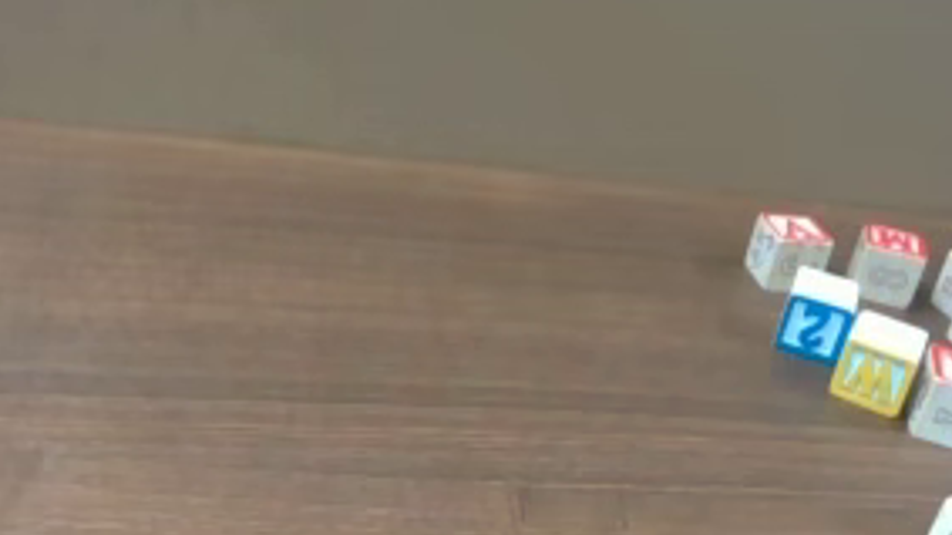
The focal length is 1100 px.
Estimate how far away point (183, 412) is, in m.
0.40
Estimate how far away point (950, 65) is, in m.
0.62
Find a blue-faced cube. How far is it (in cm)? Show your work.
Position in the image: (822, 294)
Edges: (804, 358), (832, 275)
Span in the image = sqrt((832 - 804)**2 + (358 - 275)**2) = 88 px
Real span ~ 4.0 cm
Distance from the camera = focal length * real span / span in the image = 1100 * 4.0 / 88 = 50.0 cm
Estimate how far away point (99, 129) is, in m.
0.60
